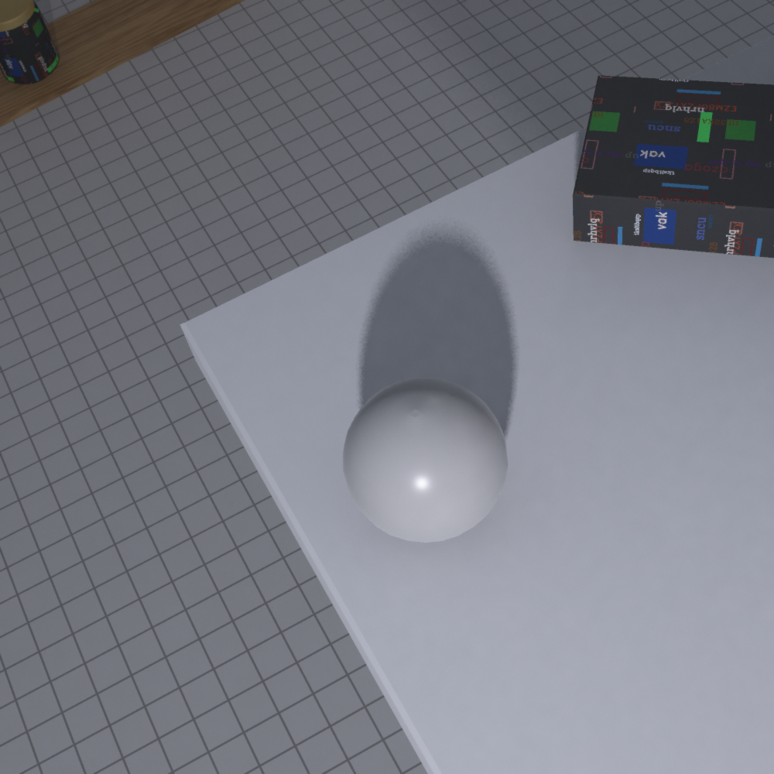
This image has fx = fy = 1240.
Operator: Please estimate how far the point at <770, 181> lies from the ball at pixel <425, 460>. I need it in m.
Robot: 0.189
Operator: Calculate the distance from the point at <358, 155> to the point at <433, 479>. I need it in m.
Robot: 1.309
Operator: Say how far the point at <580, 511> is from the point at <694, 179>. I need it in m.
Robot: 0.143
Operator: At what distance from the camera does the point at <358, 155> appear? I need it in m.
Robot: 1.663
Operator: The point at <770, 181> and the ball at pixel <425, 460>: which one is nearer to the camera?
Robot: ball at pixel <425, 460>
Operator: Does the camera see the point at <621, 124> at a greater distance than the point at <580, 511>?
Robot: Yep
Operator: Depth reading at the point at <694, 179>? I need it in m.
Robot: 0.487
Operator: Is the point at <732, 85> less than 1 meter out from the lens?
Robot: Yep
